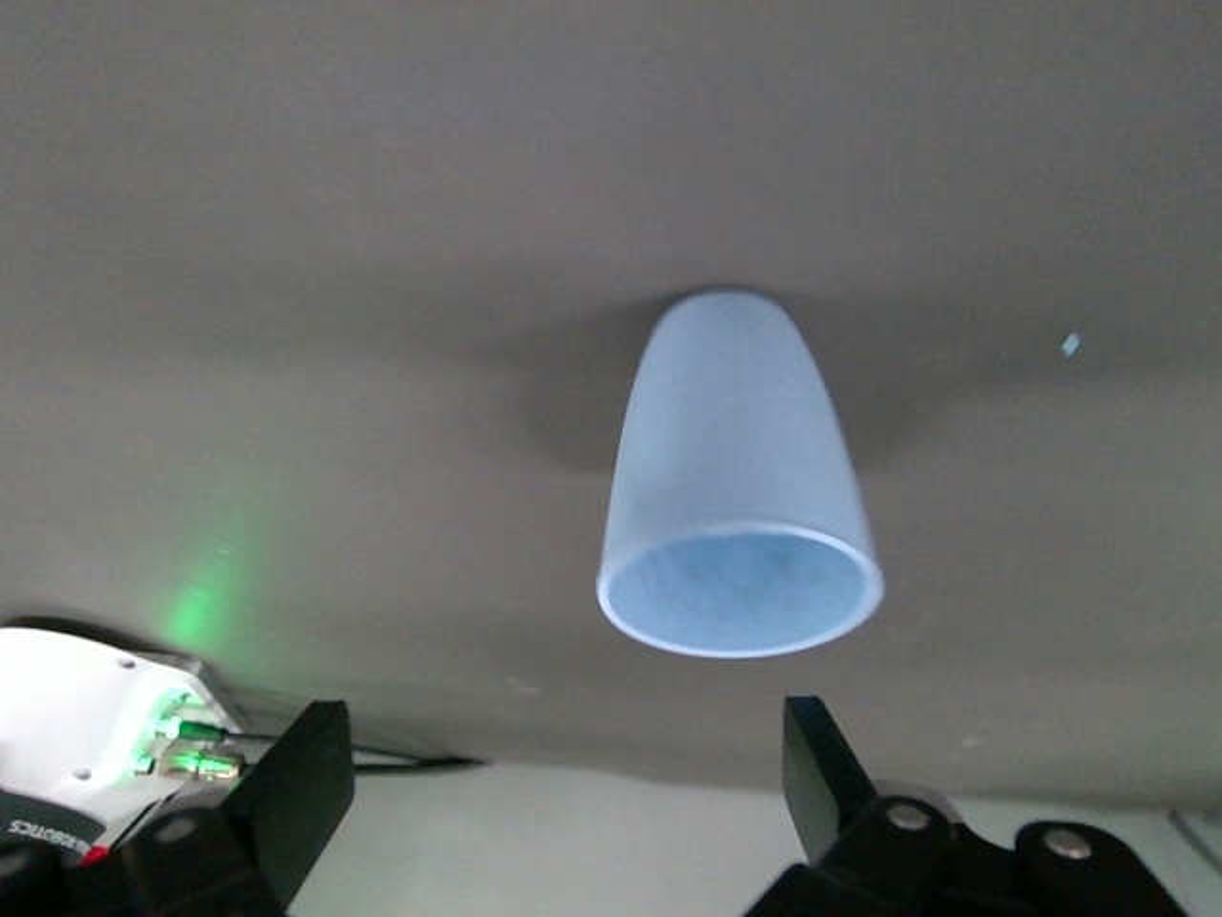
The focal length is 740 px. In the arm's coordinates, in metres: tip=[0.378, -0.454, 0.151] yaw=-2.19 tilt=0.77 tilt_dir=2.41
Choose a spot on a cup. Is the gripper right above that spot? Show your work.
Cup: at (739, 482)
Going straight down, the gripper lands at: (598, 550)
Gap right in the picture: about 0.034 m
Gap up in the picture: about 0.027 m
Picture right, in the arm's axes = (cos(yaw), sin(yaw)) = (cos(-2.19), sin(-2.19)) = (-0.580, -0.814)
Picture up, in the arm's axes = (-sin(yaw), cos(yaw)) = (0.814, -0.580)
Move = gap right * picture right + gap up * picture up = 0.034 * (-0.580, -0.814) + 0.027 * (0.814, -0.580) = (0.002, -0.043) m
Goal = tip + move = (0.378, -0.454) + (0.002, -0.043) = (0.380, -0.497) m
Length of the move = sqrt(0.002^2 + (-0.043)^2) = 0.043 m
Lined up (within 0.02 m)? 0.043 >= 0.02, so no
